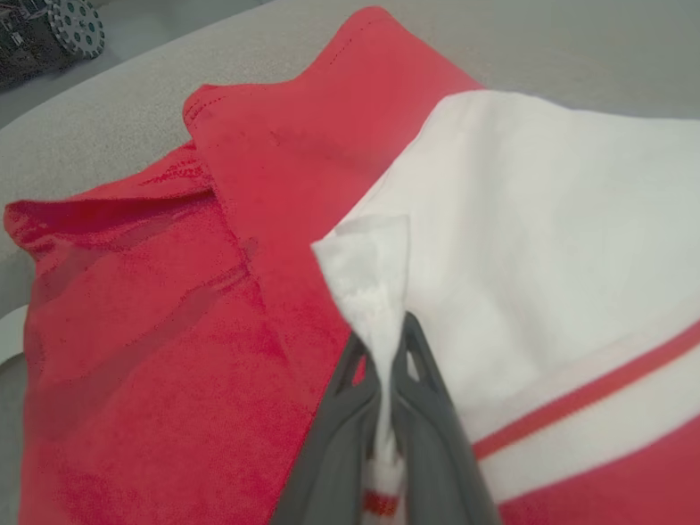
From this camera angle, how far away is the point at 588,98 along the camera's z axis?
229 millimetres

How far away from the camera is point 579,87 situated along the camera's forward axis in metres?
0.23

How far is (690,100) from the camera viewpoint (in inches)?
8.55

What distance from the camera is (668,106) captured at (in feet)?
0.71

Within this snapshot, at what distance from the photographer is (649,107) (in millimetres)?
221
